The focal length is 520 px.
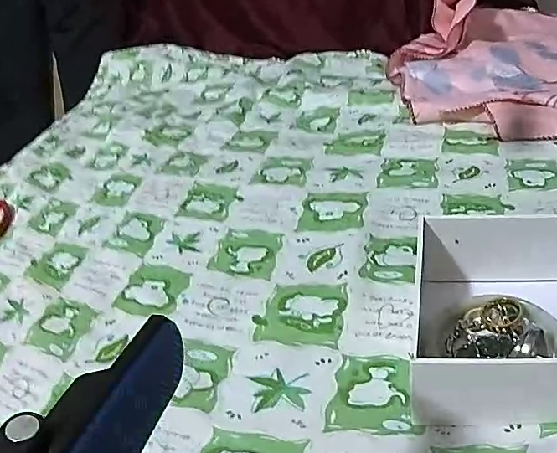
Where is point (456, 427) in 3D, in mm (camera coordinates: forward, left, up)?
(199, -72, -88)

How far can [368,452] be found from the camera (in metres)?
0.20

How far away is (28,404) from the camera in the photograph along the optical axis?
0.24m

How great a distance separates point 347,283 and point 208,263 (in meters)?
0.09

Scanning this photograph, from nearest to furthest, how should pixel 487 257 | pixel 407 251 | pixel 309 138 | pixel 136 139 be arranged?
1. pixel 487 257
2. pixel 407 251
3. pixel 309 138
4. pixel 136 139

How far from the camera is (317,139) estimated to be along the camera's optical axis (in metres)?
0.43

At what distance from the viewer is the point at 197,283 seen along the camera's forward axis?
0.30 meters

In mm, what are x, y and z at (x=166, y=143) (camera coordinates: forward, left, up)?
(471, 107, 75)

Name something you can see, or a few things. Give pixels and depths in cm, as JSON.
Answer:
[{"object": "green-patterned tablecloth", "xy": [239, 208], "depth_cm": 36.2}]

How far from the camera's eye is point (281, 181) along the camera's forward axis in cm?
38.4

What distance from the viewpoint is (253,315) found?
0.908 ft

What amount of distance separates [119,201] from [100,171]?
6.6cm

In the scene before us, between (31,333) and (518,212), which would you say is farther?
(518,212)

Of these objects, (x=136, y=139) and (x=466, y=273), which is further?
(x=136, y=139)

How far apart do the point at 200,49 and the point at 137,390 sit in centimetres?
62.1

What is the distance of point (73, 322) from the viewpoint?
0.29 metres

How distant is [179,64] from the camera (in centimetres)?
61.8

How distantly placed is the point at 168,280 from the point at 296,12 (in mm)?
416
